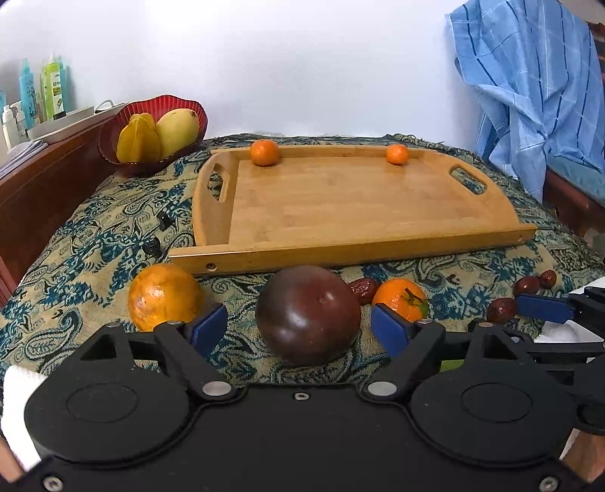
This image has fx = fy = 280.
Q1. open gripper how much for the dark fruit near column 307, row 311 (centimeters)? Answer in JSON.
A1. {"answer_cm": 6.2}

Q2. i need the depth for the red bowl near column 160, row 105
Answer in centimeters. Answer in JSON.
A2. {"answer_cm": 50.2}

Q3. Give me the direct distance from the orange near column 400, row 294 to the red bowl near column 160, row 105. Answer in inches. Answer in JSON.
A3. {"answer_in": 23.1}

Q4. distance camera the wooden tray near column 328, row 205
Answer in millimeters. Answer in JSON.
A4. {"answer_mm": 296}

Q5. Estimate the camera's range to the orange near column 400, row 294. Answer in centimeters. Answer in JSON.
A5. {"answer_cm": 17.3}

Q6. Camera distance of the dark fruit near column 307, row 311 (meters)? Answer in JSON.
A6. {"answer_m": 0.151}

